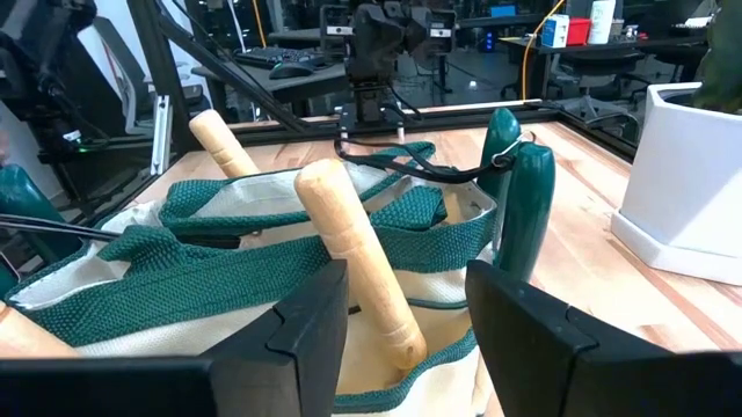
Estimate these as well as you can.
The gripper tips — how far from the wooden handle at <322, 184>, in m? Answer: Approx. 0.037 m
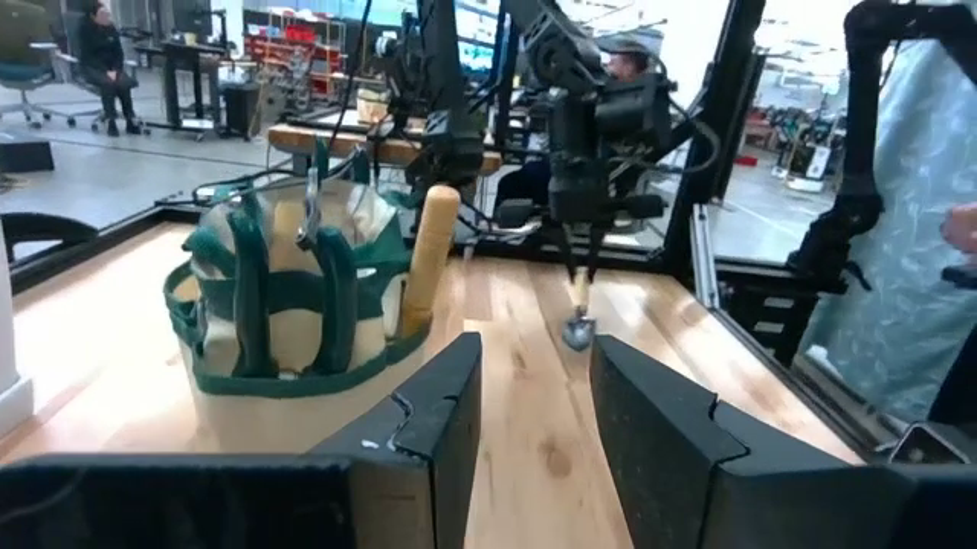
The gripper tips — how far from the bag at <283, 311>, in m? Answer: Approx. 0.145 m
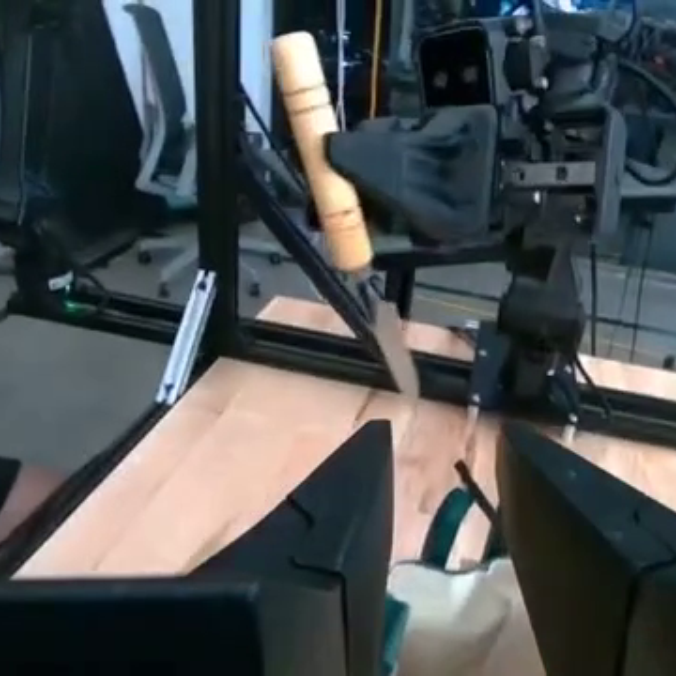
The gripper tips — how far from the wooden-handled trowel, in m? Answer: Approx. 0.177 m
